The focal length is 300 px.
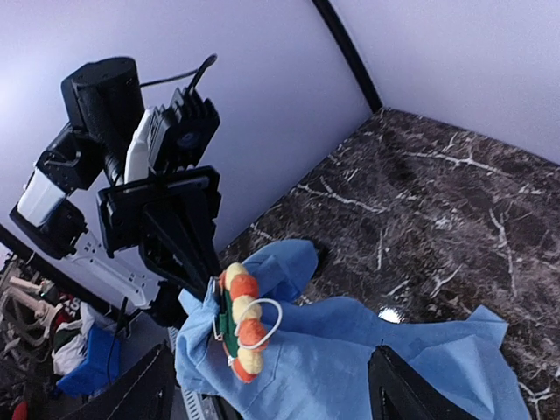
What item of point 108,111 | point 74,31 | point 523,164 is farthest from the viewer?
point 74,31

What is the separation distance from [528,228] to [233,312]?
0.486m

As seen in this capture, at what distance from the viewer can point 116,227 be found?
193 millimetres

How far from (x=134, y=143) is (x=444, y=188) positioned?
54.1cm

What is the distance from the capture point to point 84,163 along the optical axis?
0.253 m

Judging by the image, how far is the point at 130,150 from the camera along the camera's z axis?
18.8 cm

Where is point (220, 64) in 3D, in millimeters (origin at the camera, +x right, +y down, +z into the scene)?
(-121, -342, 638)

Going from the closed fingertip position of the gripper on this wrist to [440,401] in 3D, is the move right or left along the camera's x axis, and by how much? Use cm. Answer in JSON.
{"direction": "right", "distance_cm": 4.1}

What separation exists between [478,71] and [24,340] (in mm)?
3360

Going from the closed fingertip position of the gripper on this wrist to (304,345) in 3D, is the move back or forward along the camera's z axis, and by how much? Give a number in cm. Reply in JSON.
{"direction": "forward", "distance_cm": 11.7}

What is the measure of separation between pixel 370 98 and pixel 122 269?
78.4cm

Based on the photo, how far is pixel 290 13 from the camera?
0.647 m

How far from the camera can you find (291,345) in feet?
0.675

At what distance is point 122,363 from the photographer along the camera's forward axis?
2.311 ft

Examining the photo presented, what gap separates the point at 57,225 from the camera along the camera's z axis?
1.353 feet

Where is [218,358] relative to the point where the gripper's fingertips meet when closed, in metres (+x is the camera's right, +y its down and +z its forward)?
(-0.036, 0.045, 0.086)

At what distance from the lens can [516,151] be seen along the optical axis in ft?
1.484

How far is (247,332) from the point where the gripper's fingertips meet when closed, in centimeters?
4.6

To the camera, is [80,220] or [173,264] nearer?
[173,264]

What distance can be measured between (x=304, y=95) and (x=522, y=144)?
549 mm

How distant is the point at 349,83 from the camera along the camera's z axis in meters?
0.795

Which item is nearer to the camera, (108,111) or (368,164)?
(108,111)

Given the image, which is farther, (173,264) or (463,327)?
(463,327)

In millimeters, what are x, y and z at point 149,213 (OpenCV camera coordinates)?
(-82, 2, 190)

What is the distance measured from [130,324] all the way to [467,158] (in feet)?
3.258

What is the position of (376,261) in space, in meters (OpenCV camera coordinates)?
(0.188, 0.091, 0.511)

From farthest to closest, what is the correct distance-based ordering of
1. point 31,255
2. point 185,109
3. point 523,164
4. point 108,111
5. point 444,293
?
point 31,255, point 523,164, point 444,293, point 108,111, point 185,109
